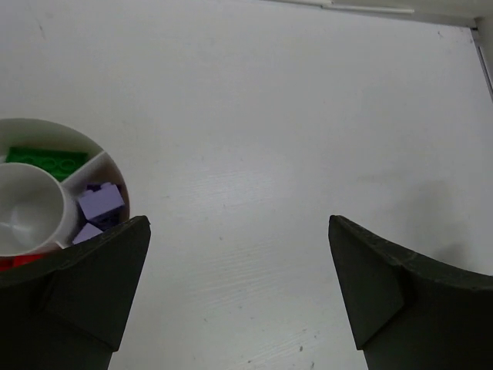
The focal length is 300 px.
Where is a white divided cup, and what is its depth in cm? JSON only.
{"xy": [38, 211], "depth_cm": 27.9}
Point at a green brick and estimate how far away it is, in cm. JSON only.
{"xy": [60, 163], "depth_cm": 25.4}
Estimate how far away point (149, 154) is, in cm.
35.2
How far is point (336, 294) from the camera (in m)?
0.411
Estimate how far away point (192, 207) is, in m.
0.359
